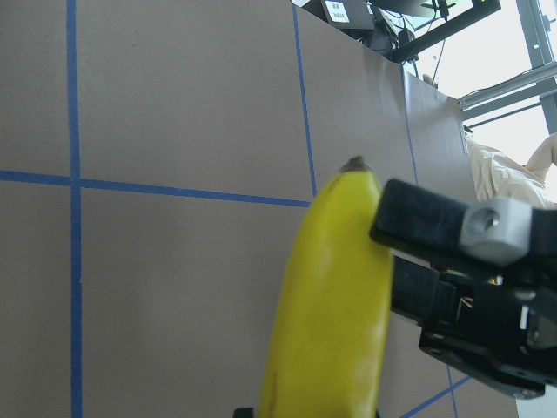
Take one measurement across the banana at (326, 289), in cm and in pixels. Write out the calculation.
Real span ≈ 4.1 cm
Opposite edges: (283, 283), (390, 299)
Apparent span = sqrt((390 - 283)^2 + (299 - 283)^2) = 108 px
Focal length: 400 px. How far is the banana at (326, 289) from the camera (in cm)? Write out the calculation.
Distance = focal length * real span / apparent span = 400 * 4.1 / 108 = 15.2 cm
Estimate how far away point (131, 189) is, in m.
0.469
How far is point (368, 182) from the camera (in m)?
0.163
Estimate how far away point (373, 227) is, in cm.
14.8
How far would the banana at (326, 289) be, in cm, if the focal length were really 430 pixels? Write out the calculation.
Distance = focal length * real span / apparent span = 430 * 4.1 / 108 = 16.3 cm
